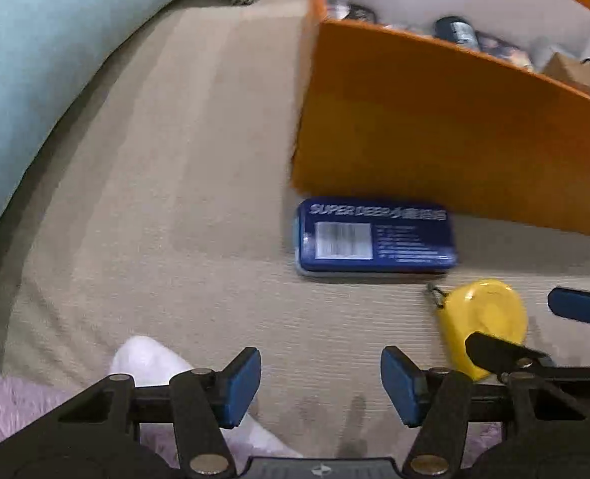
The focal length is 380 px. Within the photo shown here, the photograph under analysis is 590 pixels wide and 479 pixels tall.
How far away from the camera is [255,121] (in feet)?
0.834

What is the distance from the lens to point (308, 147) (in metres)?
0.190

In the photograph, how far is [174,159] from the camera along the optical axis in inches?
9.45

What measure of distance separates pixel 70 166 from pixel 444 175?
0.815 feet

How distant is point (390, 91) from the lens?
0.150m

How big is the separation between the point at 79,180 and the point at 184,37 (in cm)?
14.8

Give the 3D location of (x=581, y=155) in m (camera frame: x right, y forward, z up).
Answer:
(0.164, 0.166, 0.053)

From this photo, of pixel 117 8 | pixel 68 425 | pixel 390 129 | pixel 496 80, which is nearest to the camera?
pixel 68 425

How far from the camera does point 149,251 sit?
0.216 m

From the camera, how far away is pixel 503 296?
8.02 inches

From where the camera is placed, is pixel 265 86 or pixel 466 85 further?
pixel 265 86

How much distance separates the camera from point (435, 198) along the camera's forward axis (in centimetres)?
22.5

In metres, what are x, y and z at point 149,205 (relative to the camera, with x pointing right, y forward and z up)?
(-0.094, 0.227, 0.023)

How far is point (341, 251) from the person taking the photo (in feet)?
0.693

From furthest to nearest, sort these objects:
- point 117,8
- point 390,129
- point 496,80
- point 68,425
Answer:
point 117,8 → point 390,129 → point 496,80 → point 68,425

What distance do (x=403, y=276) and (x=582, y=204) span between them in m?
0.145

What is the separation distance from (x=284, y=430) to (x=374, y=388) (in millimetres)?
55

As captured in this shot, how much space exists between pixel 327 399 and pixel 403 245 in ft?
0.328

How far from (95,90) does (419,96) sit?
0.243 meters

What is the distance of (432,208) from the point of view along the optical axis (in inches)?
8.94

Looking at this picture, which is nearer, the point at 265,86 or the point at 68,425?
the point at 68,425

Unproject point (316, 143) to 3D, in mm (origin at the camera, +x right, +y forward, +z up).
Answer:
(11, 188, 49)

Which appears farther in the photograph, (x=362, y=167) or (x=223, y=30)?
(x=223, y=30)
